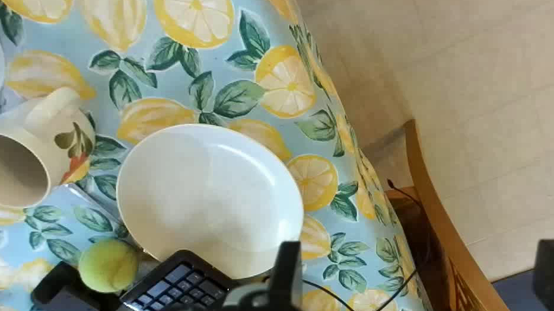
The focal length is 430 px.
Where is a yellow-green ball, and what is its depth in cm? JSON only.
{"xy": [108, 263], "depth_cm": 51.9}
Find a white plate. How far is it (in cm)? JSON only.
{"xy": [208, 191], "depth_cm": 53.1}
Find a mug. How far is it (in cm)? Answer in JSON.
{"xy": [18, 157], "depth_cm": 45.3}
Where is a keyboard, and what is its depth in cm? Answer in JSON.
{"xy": [187, 281], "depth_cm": 56.3}
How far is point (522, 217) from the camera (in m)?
1.477
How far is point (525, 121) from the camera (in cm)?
129.5
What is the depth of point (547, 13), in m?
1.141
